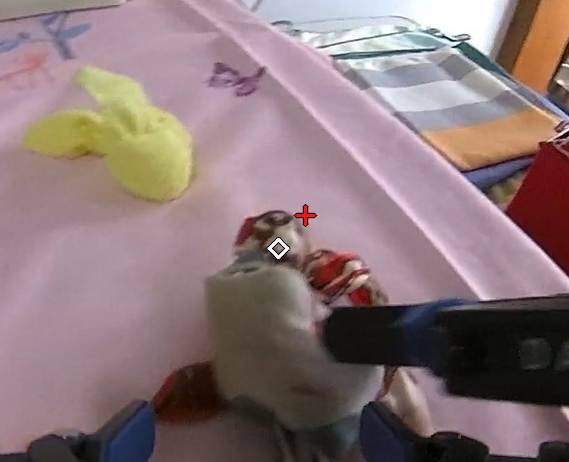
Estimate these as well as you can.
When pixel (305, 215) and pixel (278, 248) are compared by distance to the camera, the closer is pixel (278, 248).
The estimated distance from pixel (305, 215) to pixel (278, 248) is 3.7 inches.
